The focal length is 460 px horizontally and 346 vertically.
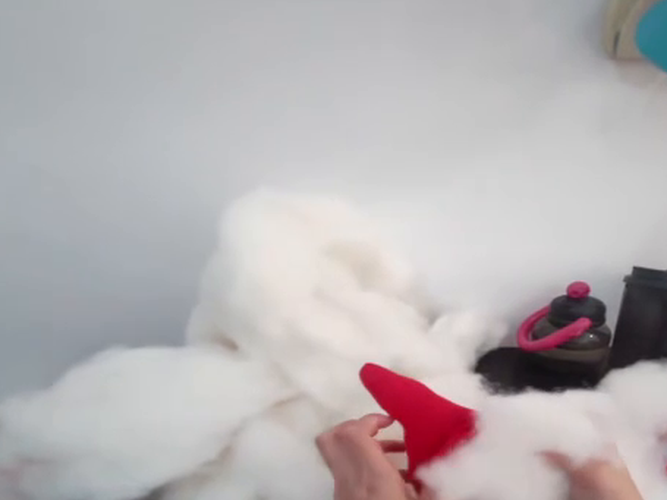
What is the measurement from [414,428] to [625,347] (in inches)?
17.21

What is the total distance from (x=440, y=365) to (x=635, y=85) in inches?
18.37

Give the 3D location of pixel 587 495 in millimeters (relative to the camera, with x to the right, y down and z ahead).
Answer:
(150, 196, 222)

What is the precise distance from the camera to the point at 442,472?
0.804ft

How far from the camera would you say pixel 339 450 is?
0.285 metres

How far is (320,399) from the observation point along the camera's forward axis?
1.353ft

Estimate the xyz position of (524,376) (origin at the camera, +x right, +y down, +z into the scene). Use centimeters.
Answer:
(27.6, 24.0, 62.7)

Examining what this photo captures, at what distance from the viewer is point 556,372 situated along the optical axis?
620 mm

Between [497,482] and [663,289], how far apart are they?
16.65 inches

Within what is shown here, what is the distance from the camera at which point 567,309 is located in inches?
22.37

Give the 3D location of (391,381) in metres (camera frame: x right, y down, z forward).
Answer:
(0.034, 0.115, 0.301)

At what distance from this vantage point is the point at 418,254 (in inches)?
24.64

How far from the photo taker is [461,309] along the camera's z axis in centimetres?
63.9

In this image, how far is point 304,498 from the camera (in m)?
0.340

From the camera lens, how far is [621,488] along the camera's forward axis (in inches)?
8.48

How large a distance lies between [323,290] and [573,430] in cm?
28.2
